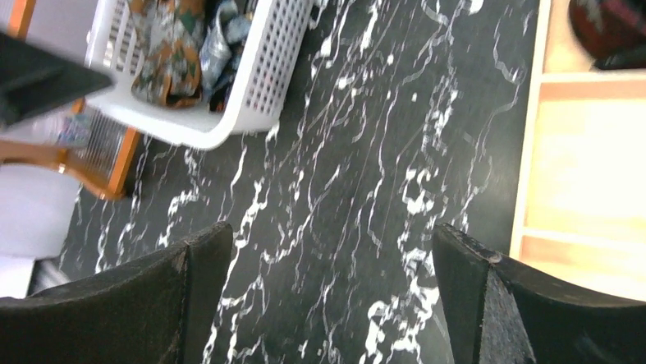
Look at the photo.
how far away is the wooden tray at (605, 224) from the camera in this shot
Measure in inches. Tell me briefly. Roughly 10.3 in from the viewpoint.
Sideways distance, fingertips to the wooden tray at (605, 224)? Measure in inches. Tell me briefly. Probably 7.8 in to the right.
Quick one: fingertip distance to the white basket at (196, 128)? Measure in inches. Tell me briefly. The fingertips are 10.0 in from the white basket.
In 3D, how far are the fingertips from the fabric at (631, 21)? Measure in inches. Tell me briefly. The fingertips are 8.9 in from the fabric at (631, 21).
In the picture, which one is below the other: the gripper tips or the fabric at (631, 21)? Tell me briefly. The gripper tips appear below the fabric at (631, 21) in the picture.
